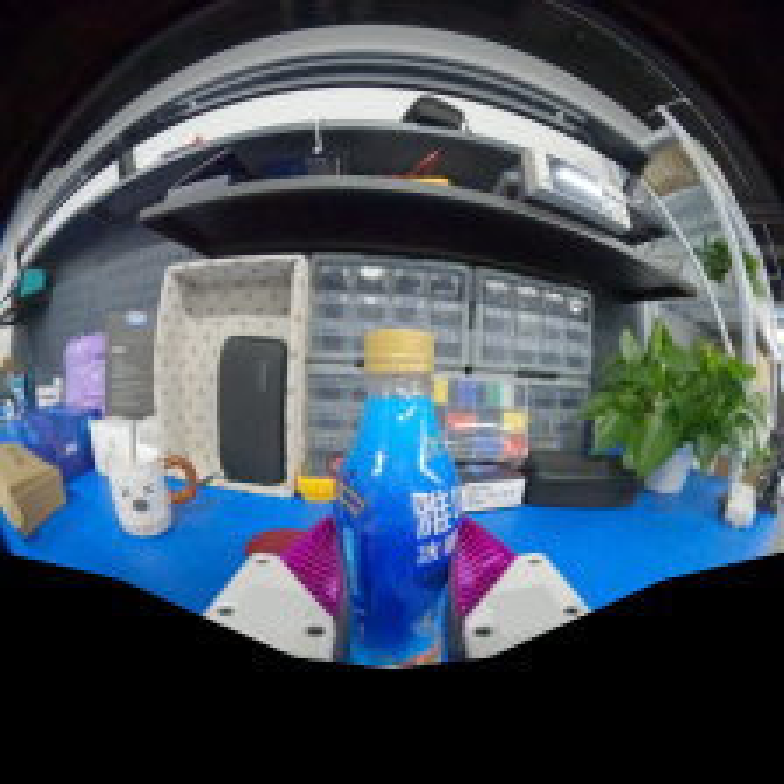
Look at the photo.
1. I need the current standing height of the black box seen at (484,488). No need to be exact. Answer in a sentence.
It stands 5 cm high.
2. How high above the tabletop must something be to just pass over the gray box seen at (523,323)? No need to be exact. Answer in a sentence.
Its top is 36 cm up.
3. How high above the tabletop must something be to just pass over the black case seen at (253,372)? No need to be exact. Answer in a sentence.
Its top is 22 cm up.
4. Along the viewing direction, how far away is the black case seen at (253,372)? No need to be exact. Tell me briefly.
Looks like 39 cm.
